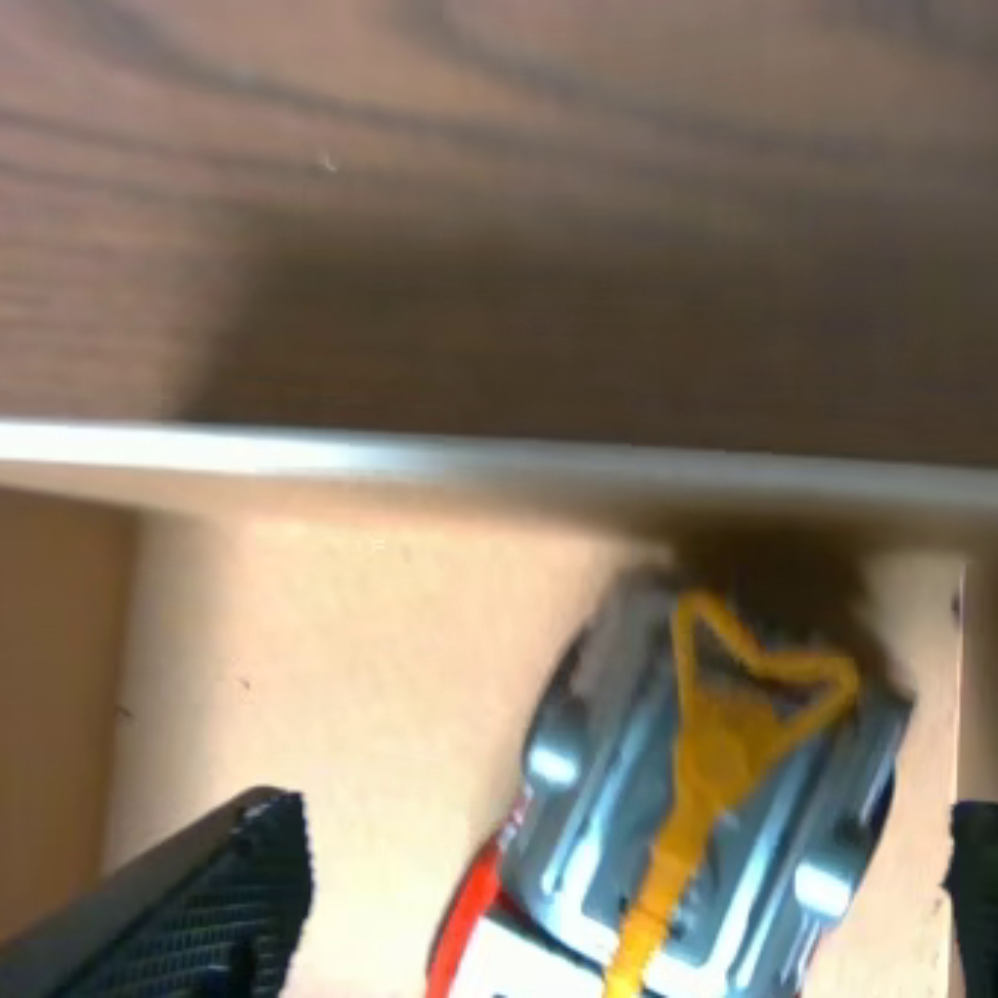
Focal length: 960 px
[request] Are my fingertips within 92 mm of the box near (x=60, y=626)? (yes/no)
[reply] No
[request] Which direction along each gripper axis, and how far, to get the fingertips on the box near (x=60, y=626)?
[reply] 114 mm left, then 27 mm down, then 93 mm forward
